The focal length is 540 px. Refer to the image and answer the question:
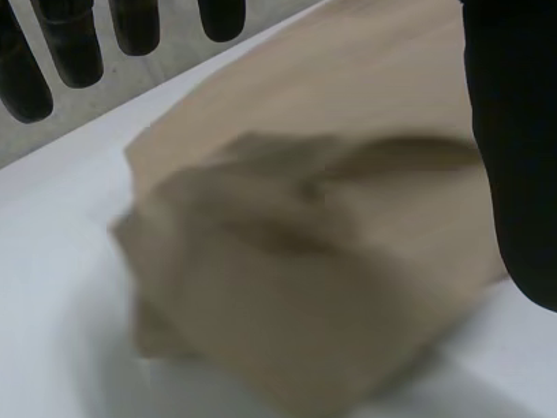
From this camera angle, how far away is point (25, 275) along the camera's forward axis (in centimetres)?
36.2

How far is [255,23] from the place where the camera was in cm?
68.4

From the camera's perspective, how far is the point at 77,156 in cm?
52.0

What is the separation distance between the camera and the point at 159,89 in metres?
0.63

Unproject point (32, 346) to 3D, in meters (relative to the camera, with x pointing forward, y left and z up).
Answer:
(0.300, 0.144, -0.080)

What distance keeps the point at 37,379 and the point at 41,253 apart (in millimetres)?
126

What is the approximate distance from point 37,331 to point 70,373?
51 mm

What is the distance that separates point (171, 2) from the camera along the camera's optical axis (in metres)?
0.63

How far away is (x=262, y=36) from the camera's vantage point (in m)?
0.67

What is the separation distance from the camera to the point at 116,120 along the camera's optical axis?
1.900 ft

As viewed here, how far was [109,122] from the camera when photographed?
582mm

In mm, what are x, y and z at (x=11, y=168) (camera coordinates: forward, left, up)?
(561, 288, 44)

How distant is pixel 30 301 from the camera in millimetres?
336

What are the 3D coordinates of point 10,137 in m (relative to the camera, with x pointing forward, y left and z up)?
(0.577, 0.297, 0.080)
